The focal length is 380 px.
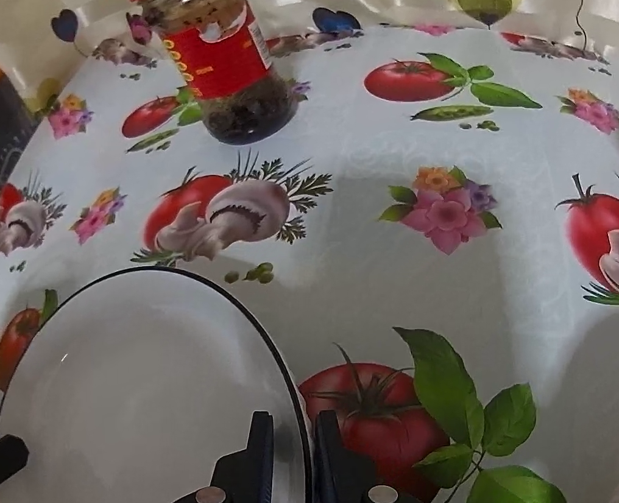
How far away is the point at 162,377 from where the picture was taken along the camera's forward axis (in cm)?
14.8

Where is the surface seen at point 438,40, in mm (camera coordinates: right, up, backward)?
(117, 198, -291)

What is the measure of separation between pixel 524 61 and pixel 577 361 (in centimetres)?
26.1

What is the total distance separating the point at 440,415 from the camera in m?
0.122

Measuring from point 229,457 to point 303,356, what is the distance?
0.226 ft

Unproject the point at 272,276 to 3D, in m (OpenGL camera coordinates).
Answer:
(-0.018, -0.012, -0.178)

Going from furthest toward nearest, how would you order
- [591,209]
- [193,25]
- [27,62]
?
1. [27,62]
2. [193,25]
3. [591,209]

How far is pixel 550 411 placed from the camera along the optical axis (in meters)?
0.111

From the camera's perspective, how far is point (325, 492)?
77 millimetres

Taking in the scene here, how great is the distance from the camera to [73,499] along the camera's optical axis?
123mm

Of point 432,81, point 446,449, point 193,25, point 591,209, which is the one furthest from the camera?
point 432,81

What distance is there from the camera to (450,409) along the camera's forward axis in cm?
12.2

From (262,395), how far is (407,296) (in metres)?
0.073

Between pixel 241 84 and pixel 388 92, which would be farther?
pixel 388 92

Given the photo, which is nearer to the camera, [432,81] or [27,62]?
[432,81]

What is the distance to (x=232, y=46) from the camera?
0.651 feet

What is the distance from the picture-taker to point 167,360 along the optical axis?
0.495ft

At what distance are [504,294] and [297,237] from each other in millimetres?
102

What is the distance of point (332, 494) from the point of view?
72 millimetres

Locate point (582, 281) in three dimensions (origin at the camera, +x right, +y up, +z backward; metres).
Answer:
(0.123, -0.007, -0.137)

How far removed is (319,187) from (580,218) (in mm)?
142

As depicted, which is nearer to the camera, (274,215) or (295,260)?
(295,260)

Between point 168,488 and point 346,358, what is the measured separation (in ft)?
0.305
